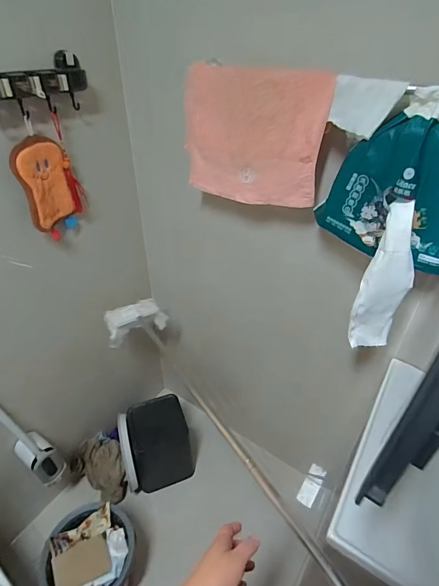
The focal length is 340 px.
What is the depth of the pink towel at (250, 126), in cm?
76.5
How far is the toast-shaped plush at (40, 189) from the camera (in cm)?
88.2
